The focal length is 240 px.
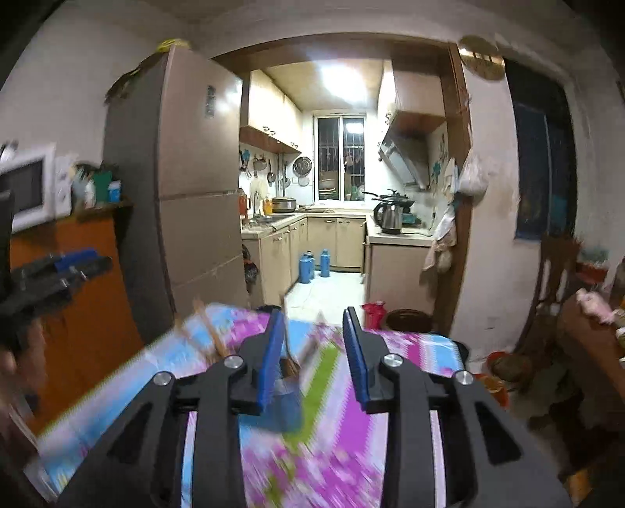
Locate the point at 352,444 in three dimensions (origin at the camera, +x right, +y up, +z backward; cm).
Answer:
(6.3, -30.5, -30.4)

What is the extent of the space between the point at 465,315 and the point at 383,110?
2011 mm

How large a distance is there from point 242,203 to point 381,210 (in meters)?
1.278

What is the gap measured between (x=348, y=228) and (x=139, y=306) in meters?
2.557

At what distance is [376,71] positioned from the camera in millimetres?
1762

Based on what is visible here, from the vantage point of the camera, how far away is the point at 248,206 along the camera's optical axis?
2592 millimetres

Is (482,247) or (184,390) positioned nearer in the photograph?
(184,390)

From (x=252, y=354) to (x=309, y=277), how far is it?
2.886m

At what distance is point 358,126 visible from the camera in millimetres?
3164

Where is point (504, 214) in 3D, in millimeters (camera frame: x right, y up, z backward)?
(1140, 263, -1083)

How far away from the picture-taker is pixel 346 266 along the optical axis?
321.8cm

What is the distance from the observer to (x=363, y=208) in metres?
3.310

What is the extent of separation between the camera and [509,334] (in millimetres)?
1252

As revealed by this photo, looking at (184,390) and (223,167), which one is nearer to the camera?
(184,390)

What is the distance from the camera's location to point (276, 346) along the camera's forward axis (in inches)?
3.72

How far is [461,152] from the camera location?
3.584 ft

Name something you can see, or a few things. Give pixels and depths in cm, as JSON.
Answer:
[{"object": "holder", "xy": [286, 410], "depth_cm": 30.4}]

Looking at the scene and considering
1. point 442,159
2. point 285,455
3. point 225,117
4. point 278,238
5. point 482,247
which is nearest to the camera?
point 285,455
